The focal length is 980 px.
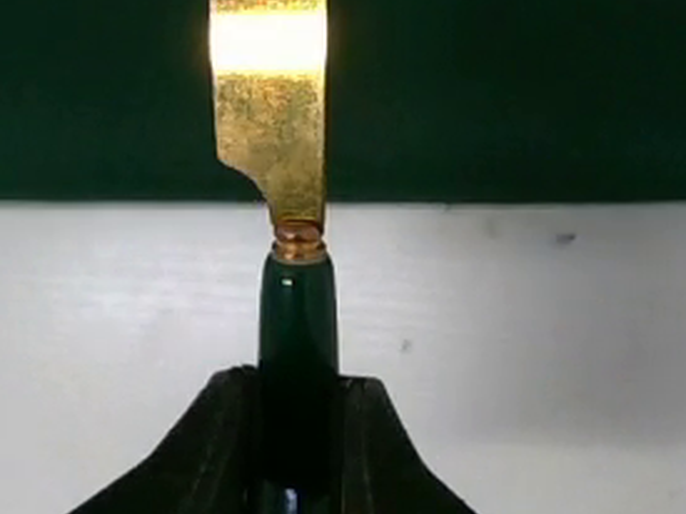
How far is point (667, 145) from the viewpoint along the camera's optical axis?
0.20 m

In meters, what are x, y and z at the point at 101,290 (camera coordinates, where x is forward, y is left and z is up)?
(0.249, 0.062, -0.009)

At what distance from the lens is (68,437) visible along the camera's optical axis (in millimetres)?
270

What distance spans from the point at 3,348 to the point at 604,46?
0.562ft

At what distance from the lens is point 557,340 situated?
230 millimetres

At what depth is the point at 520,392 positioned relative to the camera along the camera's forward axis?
237 mm

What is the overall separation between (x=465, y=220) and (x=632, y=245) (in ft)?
0.12

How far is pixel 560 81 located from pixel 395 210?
48 mm

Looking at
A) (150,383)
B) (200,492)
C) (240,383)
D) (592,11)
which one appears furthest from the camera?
(150,383)

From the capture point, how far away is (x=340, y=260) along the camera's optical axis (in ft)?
0.76

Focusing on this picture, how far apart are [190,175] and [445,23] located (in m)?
0.07

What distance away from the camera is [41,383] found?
0.867 ft

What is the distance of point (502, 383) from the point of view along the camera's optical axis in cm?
23.7

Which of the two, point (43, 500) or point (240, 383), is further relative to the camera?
point (43, 500)

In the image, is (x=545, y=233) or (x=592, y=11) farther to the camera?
(x=545, y=233)

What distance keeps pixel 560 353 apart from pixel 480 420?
2.7cm

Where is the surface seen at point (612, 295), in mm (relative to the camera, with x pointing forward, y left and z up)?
(223, -61, -9)

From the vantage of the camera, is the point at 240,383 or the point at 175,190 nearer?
the point at 240,383

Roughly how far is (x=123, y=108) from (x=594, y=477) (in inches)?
5.68

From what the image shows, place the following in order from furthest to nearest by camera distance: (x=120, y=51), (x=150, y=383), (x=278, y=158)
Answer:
(x=150, y=383) → (x=120, y=51) → (x=278, y=158)

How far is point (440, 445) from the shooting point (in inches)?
9.74

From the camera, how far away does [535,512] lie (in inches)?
9.83

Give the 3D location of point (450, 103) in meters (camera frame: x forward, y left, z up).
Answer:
(0.208, -0.023, 0.032)
